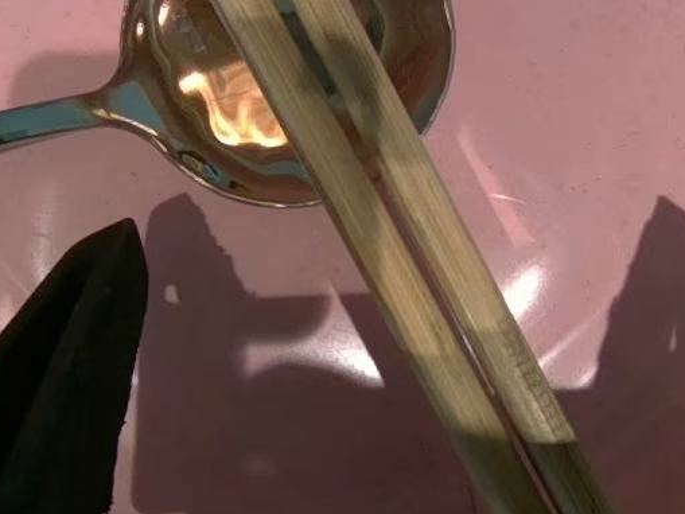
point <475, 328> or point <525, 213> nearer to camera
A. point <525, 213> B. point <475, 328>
B.
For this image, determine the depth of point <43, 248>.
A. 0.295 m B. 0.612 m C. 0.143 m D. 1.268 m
C.
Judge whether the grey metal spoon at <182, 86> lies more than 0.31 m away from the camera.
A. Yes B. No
B.
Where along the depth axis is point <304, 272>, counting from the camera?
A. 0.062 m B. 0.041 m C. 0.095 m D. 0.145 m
D.
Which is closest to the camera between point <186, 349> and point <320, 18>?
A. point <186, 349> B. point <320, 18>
B.
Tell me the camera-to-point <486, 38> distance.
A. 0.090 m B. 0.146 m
B.
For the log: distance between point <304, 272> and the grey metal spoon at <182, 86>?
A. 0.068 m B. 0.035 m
B.
